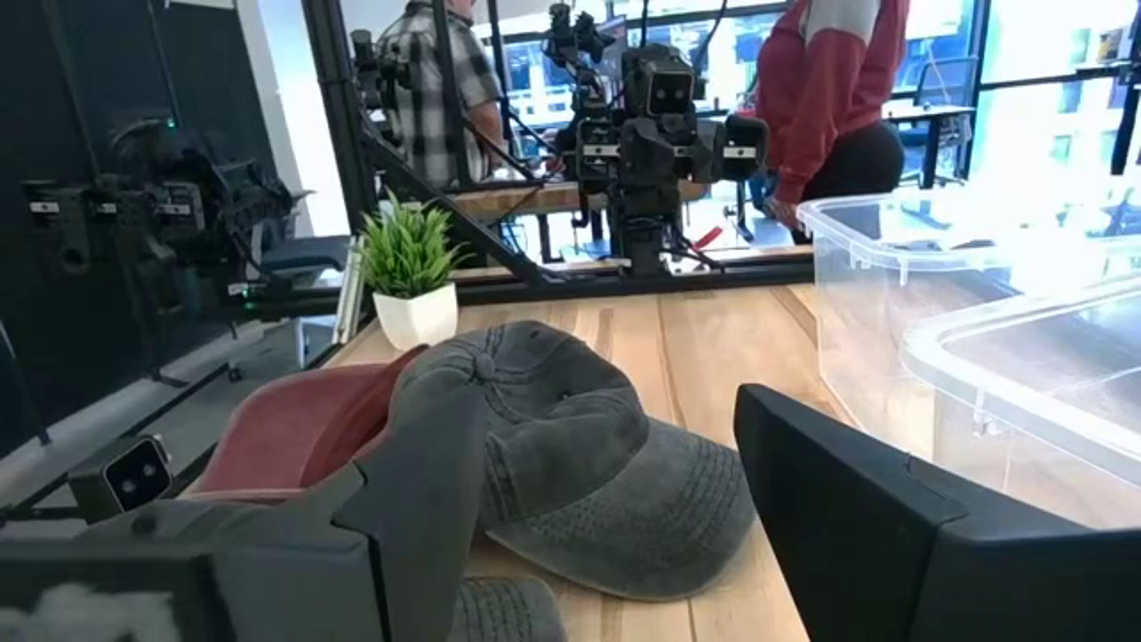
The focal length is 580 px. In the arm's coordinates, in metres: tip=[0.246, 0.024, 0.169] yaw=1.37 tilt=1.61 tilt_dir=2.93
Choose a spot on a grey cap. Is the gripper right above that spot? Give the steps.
Grey cap: at (555, 437)
Where the gripper would land: below the picture
Gap right in the picture ≈ -0.032 m
Gap up in the picture ≈ 0.180 m
Picture right, in the arm's axes = (cos(yaw), sin(yaw)) = (cos(1.37), sin(1.37)) = (0.199, 0.980)
Picture up, in the arm's axes = (-sin(yaw), cos(yaw)) = (-0.980, 0.199)
Move = gap right × picture right + gap up × picture up = -0.032 × (0.199, 0.980) + 0.180 × (-0.980, 0.199) = (-0.183, 0.004) m
Goal = tip + move = (0.246, 0.024) + (-0.183, 0.004) = (0.063, 0.028) m
Distance to move = √((-0.183)² + 0.004²) = 0.183 m
Lined up (within 0.02 m)? 0.183 ≥ 0.02, so no
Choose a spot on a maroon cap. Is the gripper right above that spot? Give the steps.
Maroon cap: at (295, 428)
Where the gripper would land: below the picture
Gap right in the picture ≈ -0.246 m
Gap up in the picture ≈ 0.307 m
Picture right, in the arm's axes = (cos(yaw), sin(yaw)) = (cos(1.37), sin(1.37)) = (0.199, 0.980)
Picture up, in the arm's axes = (-sin(yaw), cos(yaw)) = (-0.980, 0.199)
Move = gap right × picture right + gap up × picture up = -0.246 × (0.199, 0.980) + 0.307 × (-0.980, 0.199) = (-0.350, -0.180) m
Goal = tip + move = (0.246, 0.024) + (-0.350, -0.180) = (-0.104, -0.156) m
Distance to move = √((-0.350)² + (-0.180)²) = 0.394 m
Lined up (within 0.02 m)? 0.394 ≥ 0.02, so no
